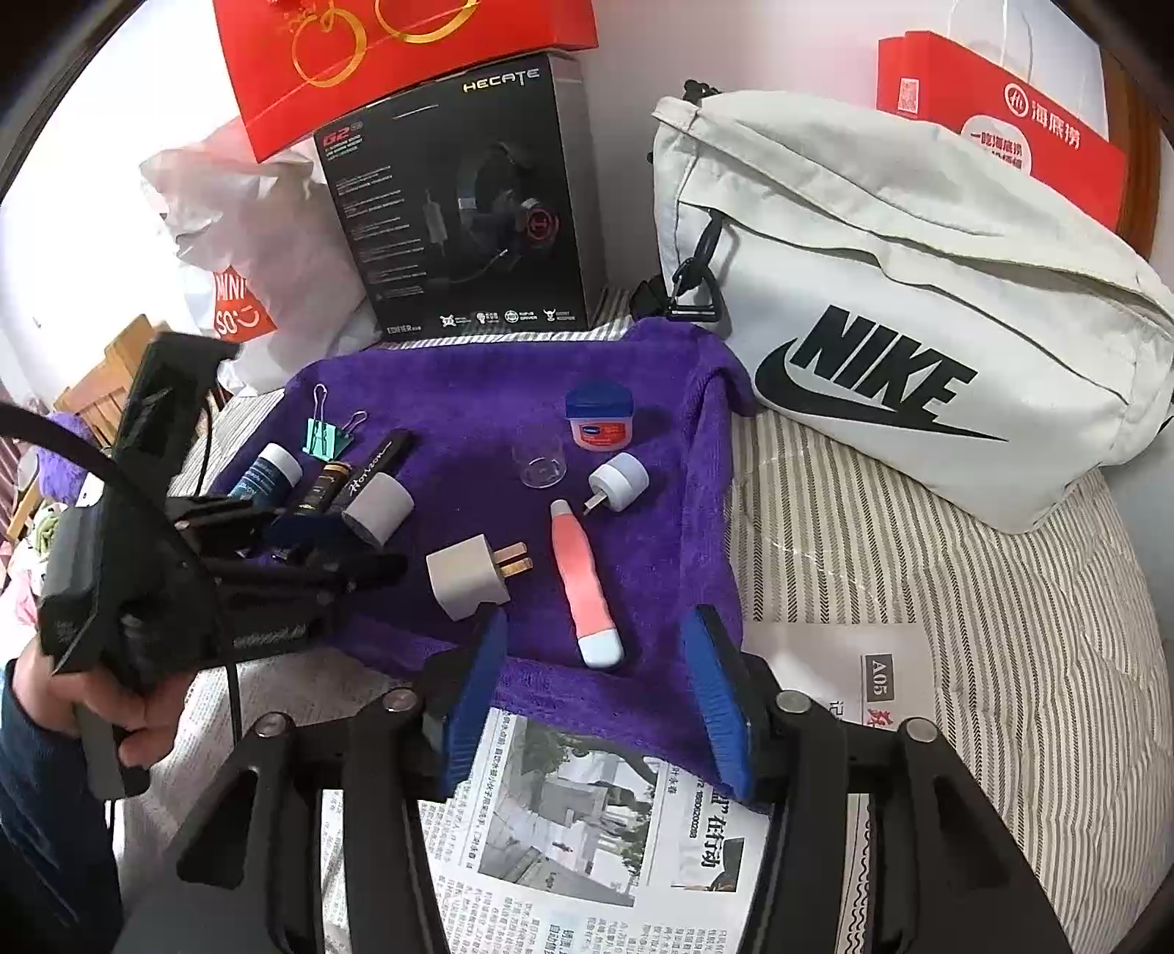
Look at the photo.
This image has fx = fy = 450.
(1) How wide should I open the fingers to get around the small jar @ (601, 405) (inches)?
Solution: 1.4 in, roughly.
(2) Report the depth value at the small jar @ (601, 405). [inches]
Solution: Somewhere near 9.1 in.
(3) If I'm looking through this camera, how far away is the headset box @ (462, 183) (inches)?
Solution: Somewhere near 10.5 in.
